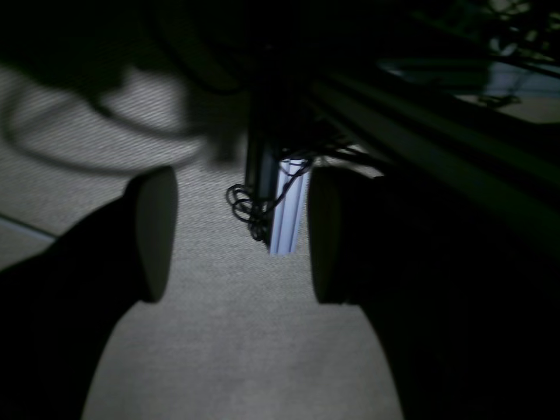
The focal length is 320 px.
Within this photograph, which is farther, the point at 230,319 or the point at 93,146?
the point at 230,319

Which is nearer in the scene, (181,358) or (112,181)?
(112,181)

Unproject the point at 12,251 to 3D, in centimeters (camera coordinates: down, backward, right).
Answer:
(9.5, -66.7, -61.4)

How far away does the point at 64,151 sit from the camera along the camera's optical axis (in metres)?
0.583

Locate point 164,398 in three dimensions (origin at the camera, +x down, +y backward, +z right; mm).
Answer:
(655, -1054, -401)

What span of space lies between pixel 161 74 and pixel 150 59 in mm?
29

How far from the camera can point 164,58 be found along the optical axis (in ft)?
1.757

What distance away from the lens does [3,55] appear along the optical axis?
19.04 inches

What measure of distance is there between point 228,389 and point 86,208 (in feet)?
2.624

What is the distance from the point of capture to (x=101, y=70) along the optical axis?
0.526 meters

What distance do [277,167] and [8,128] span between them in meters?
0.508

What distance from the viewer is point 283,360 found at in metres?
1.048

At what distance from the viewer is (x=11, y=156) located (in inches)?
22.32

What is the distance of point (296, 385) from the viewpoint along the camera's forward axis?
3.743 feet

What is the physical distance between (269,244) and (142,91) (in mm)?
402

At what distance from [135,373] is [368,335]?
75.6cm

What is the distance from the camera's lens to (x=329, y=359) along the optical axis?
1.085 meters

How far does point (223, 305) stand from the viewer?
2.857ft

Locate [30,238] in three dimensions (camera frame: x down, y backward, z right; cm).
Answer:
(6.4, -66.0, -56.3)

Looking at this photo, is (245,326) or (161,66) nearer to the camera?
(161,66)

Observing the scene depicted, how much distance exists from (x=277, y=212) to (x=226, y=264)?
0.754 ft
